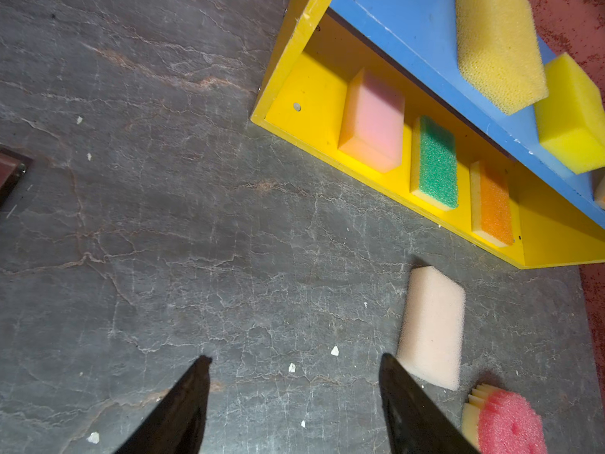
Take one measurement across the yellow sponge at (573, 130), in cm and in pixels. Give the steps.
Actual size ≈ 10.5 cm
Edges: (552, 60), (586, 171)
Size in pixels = √((586 − 552)² + (171 − 60)²) = 116 px
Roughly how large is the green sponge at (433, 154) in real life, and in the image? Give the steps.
Actual size ≈ 11.7 cm
Edges: (433, 121), (433, 205)
Size in pixels = 205 − 121 = 84 px
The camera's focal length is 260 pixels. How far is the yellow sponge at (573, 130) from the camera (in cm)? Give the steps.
Distance from the camera = focal length × actual size ÷ size in pixels = 260 × 10.5 ÷ 116 = 23.5 cm
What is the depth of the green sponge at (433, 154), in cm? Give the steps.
Distance from the camera = focal length × actual size ÷ size in pixels = 260 × 11.7 ÷ 84 = 36.2 cm
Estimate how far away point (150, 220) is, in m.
0.21
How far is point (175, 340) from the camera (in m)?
0.20
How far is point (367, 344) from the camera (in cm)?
27.6
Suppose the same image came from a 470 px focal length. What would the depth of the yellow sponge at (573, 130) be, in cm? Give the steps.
Distance from the camera = focal length × actual size ÷ size in pixels = 470 × 10.5 ÷ 116 = 42.5 cm
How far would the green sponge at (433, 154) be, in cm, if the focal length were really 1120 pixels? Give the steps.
Distance from the camera = focal length × actual size ÷ size in pixels = 1120 × 11.7 ÷ 84 = 156.0 cm
